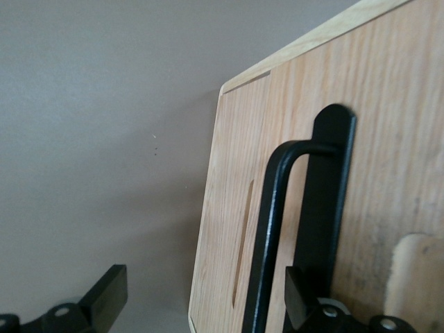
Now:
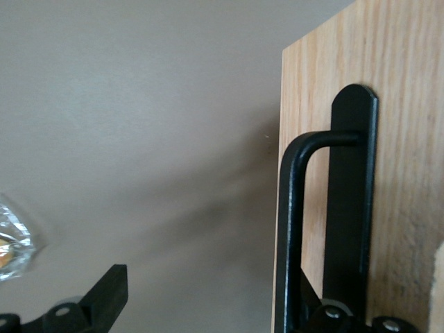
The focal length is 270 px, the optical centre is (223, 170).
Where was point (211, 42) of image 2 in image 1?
[93, 28]
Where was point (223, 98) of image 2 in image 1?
[102, 91]
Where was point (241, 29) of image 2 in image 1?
[131, 21]
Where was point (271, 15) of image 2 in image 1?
[166, 13]
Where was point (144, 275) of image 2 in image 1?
out of view
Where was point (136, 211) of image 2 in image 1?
out of view
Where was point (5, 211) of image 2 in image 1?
out of view
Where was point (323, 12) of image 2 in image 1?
[223, 21]
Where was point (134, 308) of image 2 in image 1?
out of view
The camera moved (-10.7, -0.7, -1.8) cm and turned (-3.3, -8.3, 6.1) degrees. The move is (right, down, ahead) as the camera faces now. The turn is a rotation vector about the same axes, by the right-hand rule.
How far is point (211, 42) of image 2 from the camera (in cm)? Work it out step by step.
In image 1: (93, 28)
Lens distortion: small
Corrected for the turn = (93, 28) rotated by (3.3, 8.3, -6.1) degrees = (121, 29)
Disparity in x = 121 - 211 = -90 px
Pixels from centre = 121 - 223 = -102 px
Depth = (focal length * move right - pixels from centre * move ahead) / disparity = (270 * (-10.7) - (-102) * (-1.8)) / (-90) = (-2889 - 183.6) / (-90) = -3072.6 / (-90) = 34.1 cm
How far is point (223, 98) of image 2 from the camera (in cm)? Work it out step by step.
In image 1: (102, 91)
Lens distortion: small
Corrected for the turn = (102, 91) rotated by (3.3, 8.3, -6.1) degrees = (137, 90)
Disparity in x = 137 - 223 = -86 px
Pixels from centre = 137 - 223 = -86 px
Depth = (focal length * move right - pixels from centre * move ahead) / disparity = (270 * (-10.7) - (-86) * (-1.8)) / (-86) = (-2889 - 154.8) / (-86) = -3043.8 / (-86) = 35.4 cm
